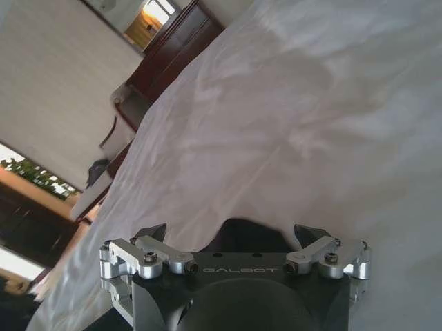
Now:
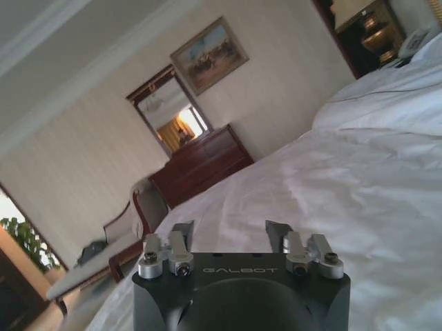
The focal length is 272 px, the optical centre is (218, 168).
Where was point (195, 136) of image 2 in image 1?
[163, 23]
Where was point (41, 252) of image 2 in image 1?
[53, 183]
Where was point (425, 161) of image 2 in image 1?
out of view
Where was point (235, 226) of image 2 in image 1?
[209, 87]
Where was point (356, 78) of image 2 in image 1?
out of view
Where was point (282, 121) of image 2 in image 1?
out of view
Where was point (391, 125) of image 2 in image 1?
out of view
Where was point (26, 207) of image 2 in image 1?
[19, 147]
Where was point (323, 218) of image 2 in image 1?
[304, 31]
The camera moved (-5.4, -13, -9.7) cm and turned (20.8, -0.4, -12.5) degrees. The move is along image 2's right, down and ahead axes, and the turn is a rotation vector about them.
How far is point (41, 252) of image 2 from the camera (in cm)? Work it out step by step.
In image 1: (53, 183)
Lens distortion: small
Without the rotation = (53, 183) rotated by (-20.8, 0.4, 12.5) degrees = (35, 247)
Parallax in x = 35 - 41 = -6 px, too small to triangulate
Depth by eye ~ 503.2 cm
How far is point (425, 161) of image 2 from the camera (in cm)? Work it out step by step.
In image 1: out of view, so can't triangulate
Depth by eye ~ 57.5 cm
